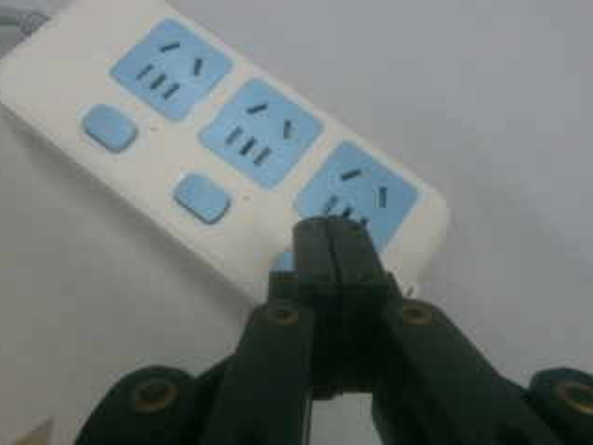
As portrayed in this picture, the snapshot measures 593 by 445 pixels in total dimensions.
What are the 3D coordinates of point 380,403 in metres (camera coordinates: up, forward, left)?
(-0.034, 0.075, -0.016)

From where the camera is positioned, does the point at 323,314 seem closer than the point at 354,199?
Yes

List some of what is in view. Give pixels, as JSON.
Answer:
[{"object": "blue switch", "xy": [280, 264]}]

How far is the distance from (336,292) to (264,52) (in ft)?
0.475

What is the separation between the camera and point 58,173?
163mm

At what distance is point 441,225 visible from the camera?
14.3 centimetres

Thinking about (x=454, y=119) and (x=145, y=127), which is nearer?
(x=145, y=127)

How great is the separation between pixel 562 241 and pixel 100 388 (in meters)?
0.197

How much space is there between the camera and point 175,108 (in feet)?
0.475

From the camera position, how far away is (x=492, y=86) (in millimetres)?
197

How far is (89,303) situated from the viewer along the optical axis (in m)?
0.151

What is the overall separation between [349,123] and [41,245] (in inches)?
5.42

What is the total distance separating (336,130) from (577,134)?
0.422ft

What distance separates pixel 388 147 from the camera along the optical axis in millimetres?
182

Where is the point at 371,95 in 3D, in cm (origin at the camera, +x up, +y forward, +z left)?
(5.9, 18.8, -3.5)

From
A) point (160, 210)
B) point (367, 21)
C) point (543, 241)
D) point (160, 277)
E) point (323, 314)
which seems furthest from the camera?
point (367, 21)

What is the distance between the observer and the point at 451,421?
5.0 centimetres

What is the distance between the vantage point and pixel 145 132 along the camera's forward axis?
141 millimetres
